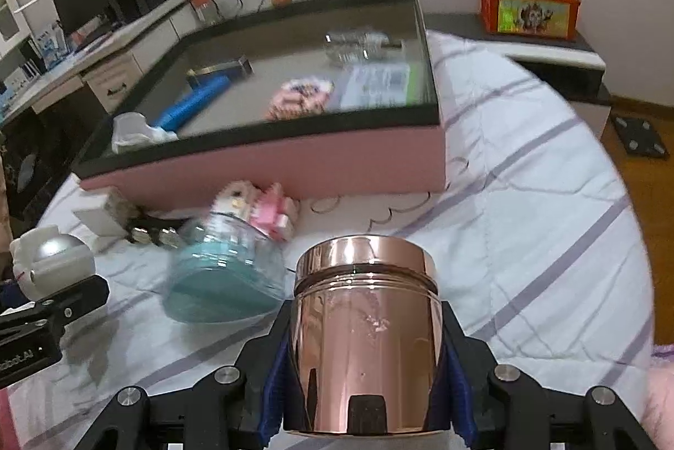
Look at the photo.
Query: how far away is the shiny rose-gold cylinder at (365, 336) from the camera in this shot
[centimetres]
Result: It's 8.3 centimetres away.
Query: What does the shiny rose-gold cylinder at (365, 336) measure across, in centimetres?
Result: Approximately 4.2 centimetres.
